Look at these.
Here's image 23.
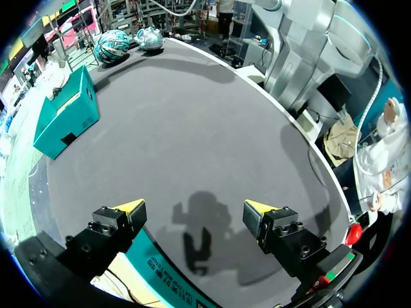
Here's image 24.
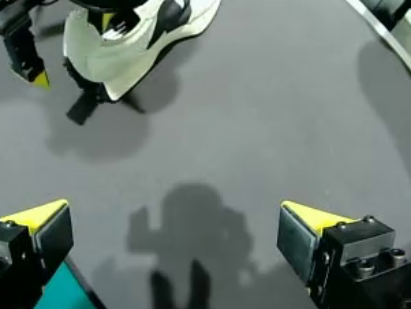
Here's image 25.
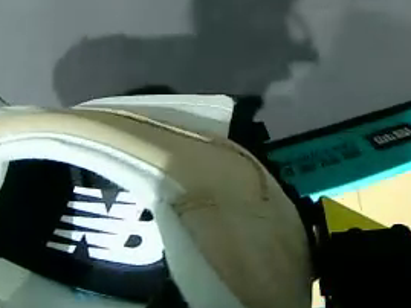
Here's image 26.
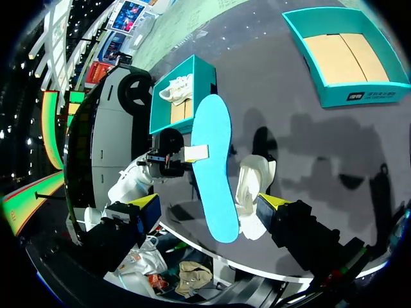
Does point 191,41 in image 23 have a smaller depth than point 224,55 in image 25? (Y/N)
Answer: N
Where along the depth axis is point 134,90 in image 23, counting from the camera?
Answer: Approximately 0.460 metres
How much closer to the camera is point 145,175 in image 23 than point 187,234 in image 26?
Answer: 0.344 metres
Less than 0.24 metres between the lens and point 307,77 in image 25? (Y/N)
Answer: N
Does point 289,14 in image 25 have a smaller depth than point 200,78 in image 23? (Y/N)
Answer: Y
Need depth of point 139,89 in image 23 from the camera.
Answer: Approximately 0.463 metres
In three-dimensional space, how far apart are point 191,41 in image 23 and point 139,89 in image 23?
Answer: Approximately 2.910 metres
